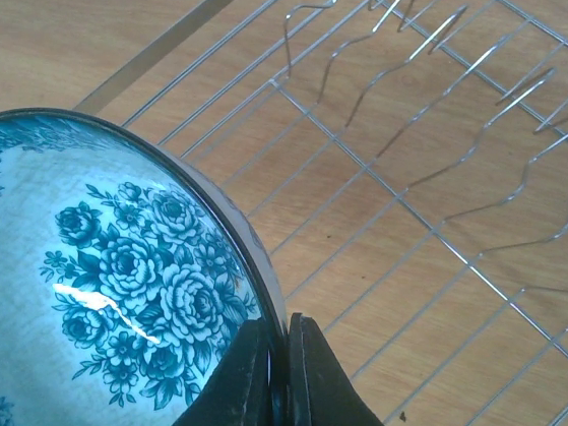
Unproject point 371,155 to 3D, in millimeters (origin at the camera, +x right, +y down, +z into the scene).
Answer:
(66, -44, 304)

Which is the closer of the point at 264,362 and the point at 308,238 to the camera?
the point at 264,362

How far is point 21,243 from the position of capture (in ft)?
0.425

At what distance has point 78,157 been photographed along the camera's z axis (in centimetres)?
12.0

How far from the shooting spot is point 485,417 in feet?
0.821

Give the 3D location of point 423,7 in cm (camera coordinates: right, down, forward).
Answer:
(11.7, -17.3, 33.1)

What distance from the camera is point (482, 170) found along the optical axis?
29.0 centimetres

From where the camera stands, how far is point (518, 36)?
31.3 cm

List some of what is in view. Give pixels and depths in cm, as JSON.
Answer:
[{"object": "blue-and-white bowl", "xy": [106, 284], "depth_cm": 13.7}]

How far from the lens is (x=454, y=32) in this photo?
0.320 m

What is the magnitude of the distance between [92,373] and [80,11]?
1.246ft

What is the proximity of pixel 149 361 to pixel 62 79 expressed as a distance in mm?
328

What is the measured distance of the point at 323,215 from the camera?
11.69 inches

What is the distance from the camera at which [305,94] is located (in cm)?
32.5

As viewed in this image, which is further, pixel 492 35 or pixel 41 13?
pixel 41 13

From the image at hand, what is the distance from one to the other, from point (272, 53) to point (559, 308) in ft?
0.933

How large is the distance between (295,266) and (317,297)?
1.04 inches

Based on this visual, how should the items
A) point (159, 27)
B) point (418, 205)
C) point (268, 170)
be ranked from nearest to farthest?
point (418, 205) → point (268, 170) → point (159, 27)
